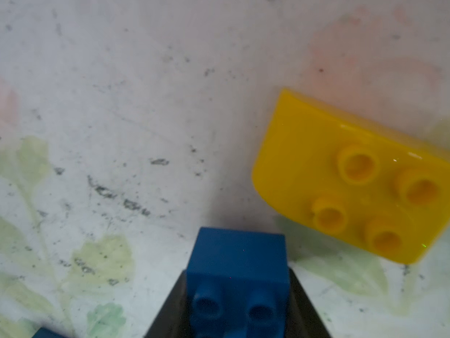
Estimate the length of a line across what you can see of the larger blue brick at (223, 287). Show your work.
True size ≈ 3.1 cm
Edges: (186, 287), (289, 287)
Size in the image = 289 - 186 = 103 px
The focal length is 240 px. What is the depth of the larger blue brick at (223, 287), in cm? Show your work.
Distance = focal length × true size / size in the image = 240 × 3.1 / 103 = 7.2 cm
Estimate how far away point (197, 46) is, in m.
0.086
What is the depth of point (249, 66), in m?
0.085
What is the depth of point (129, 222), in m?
0.119
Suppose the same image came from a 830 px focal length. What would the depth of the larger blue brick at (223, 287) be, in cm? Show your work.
Distance = focal length × true size / size in the image = 830 × 3.1 / 103 = 25.0 cm
